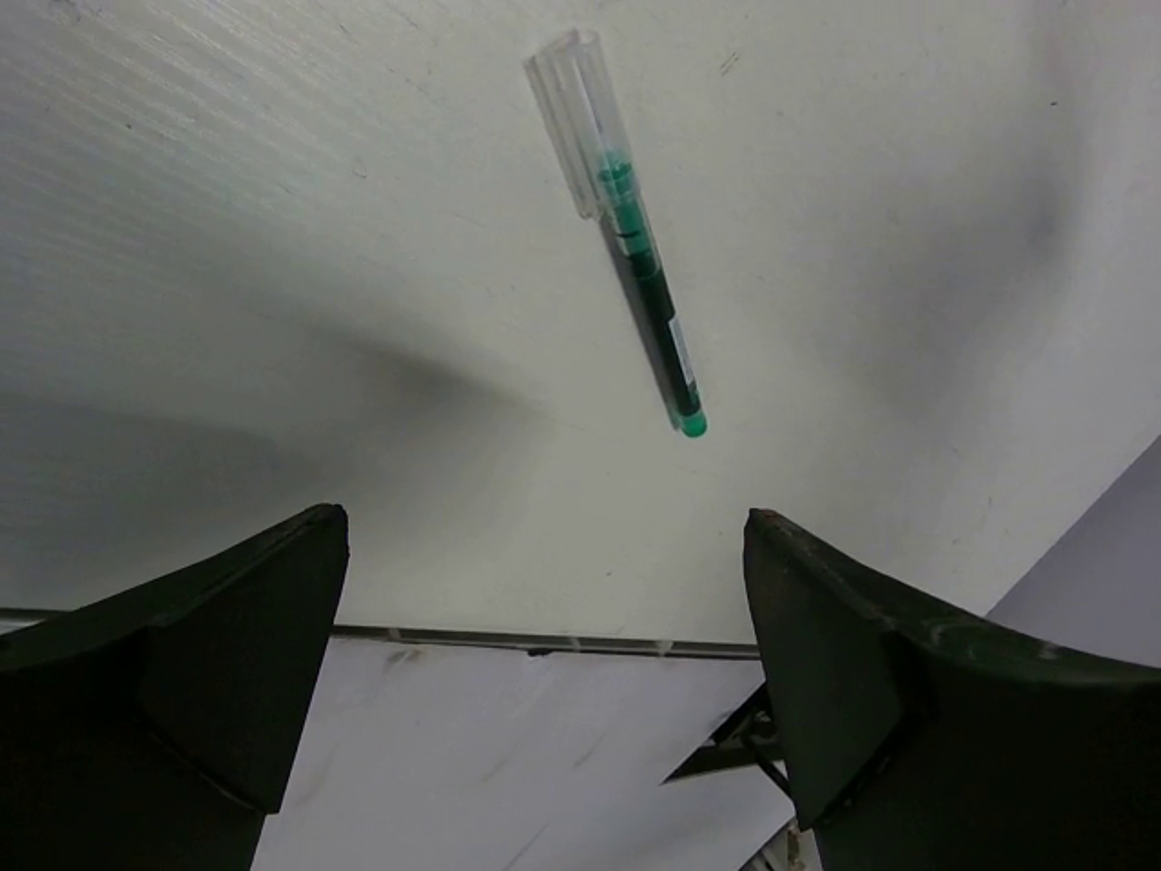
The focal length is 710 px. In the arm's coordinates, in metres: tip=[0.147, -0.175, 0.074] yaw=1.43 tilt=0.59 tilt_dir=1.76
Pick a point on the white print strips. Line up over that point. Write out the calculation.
White print strips: at (675, 349)
Where the gripper would land: (422, 375)
Offset right in the image ≈ 0.076 m
Offset up in the image ≈ -0.011 m, after correcting for the viewing angle (in raw pixels, the point is above the landing spot)
Image right, in the arm's axes = (cos(yaw), sin(yaw)) = (cos(1.43), sin(1.43)) = (0.140, 0.990)
Image up, in the arm's axes = (-sin(yaw), cos(yaw)) = (-0.990, 0.140)
Move = offset right × image right + offset up × image up = 0.076 × (0.140, 0.990) + (-0.011) × (-0.990, 0.140) = (0.022, 0.074) m
New position = tip + move = (0.147, -0.175) + (0.022, 0.074) = (0.169, -0.101) m
Length of the move = √(0.022² + 0.074²) = 0.077 m
Lined up already (within 0.02 m)? 0.077 ≥ 0.02, so no
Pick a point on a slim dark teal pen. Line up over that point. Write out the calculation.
Slim dark teal pen: at (644, 300)
Where the gripper would land: (422, 375)
Offset right in the image ≈ 0.067 m
Offset up in the image ≈ 0.007 m
Image right, in the arm's axes = (cos(yaw), sin(yaw)) = (cos(1.43), sin(1.43)) = (0.140, 0.990)
Image up, in the arm's axes = (-sin(yaw), cos(yaw)) = (-0.990, 0.140)
Move = offset right × image right + offset up × image up = 0.067 × (0.140, 0.990) + 0.007 × (-0.990, 0.140) = (0.002, 0.067) m
New position = tip + move = (0.147, -0.175) + (0.002, 0.067) = (0.149, -0.108) m
Length of the move = √(0.002² + 0.067²) = 0.067 m
Lined up already (within 0.02 m)? 0.067 ≥ 0.02, so no
